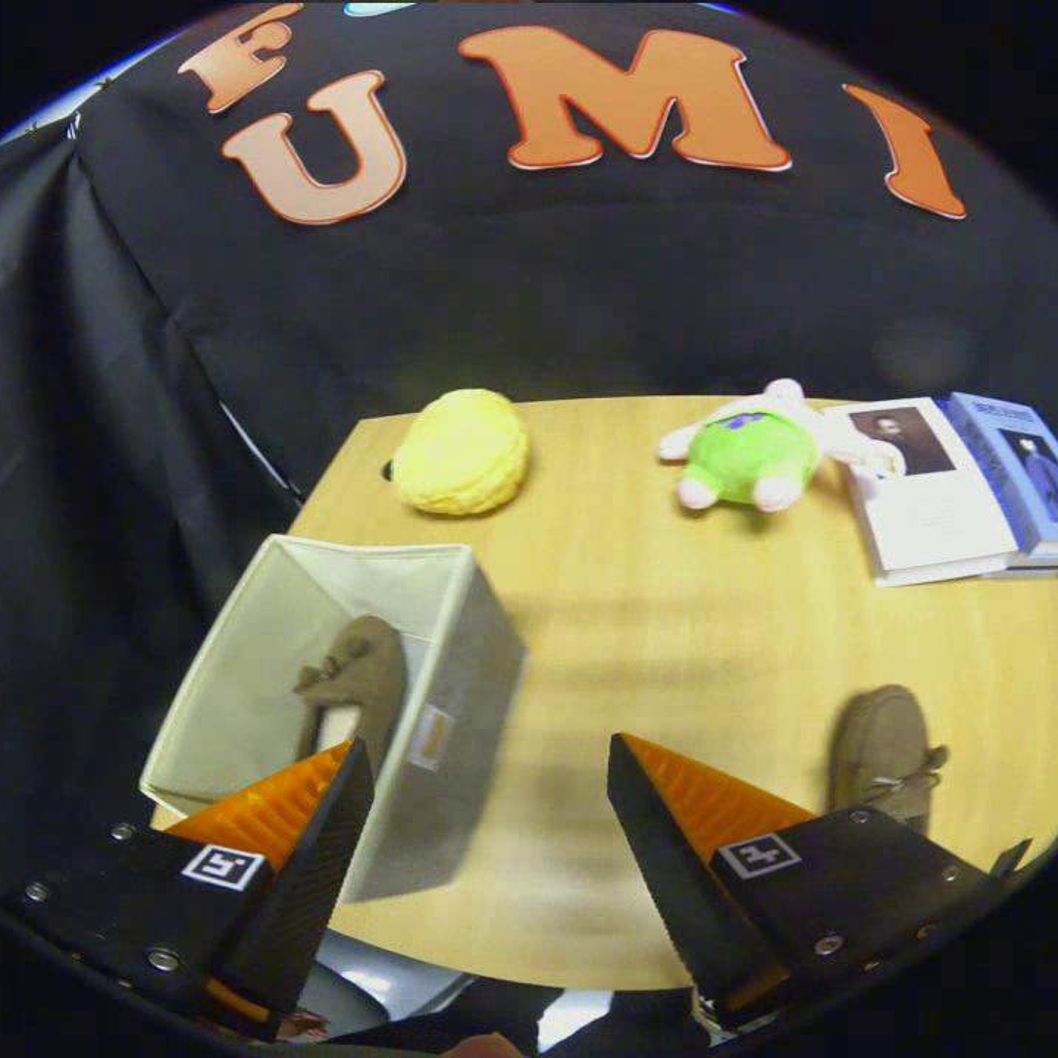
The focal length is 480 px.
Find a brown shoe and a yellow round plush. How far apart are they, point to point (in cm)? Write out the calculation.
Brown shoe: at (873, 739), depth ≈ 22.9 cm
Yellow round plush: at (462, 457), depth ≈ 48.3 cm
Difference across the image ≈ 39.5 cm
Depth difference = 48.3 - 22.9 = 25.4 cm
Straight-line distance = √(difference across the image² + depth difference²) = √(39.5² + 25.4²) = 47.0 cm
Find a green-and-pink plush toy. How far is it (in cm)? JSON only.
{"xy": [756, 445], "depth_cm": 37.3}
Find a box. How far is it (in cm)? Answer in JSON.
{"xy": [312, 585], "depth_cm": 38.7}
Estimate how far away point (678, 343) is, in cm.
58.0
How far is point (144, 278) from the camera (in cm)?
60.9
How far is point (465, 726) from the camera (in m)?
0.295
